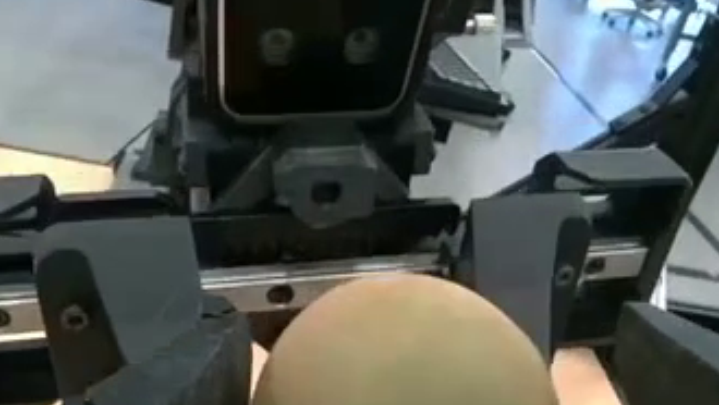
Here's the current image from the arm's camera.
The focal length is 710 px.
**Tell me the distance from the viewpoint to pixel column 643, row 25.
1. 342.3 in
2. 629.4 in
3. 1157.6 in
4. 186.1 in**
4.

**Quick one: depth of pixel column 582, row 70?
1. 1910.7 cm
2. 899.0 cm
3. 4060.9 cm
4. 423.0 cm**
4.

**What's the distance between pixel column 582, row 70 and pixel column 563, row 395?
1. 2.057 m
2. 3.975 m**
2.

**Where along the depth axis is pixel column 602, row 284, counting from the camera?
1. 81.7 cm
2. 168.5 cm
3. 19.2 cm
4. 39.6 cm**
3.

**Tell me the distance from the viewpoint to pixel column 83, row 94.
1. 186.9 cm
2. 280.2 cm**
2.

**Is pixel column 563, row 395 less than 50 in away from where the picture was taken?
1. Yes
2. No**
1.

